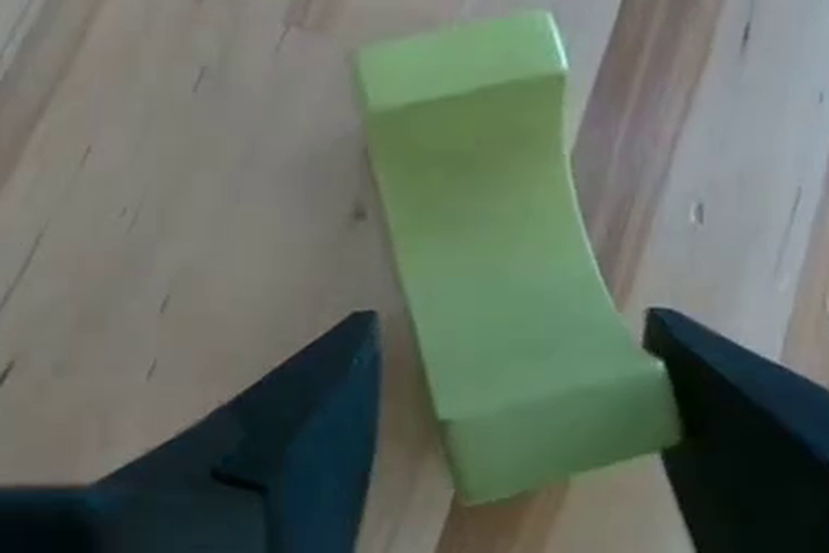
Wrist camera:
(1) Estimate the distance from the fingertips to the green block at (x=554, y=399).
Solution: Around 2.1cm
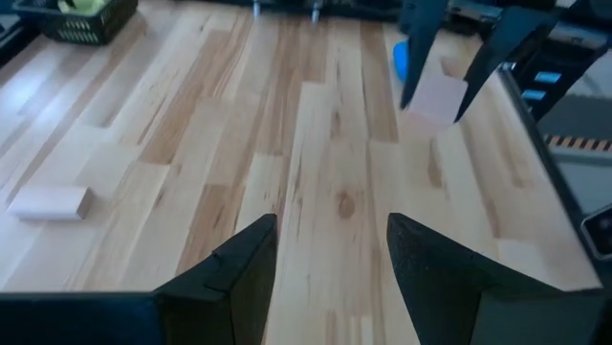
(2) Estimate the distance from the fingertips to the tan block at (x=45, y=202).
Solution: Around 31.7cm
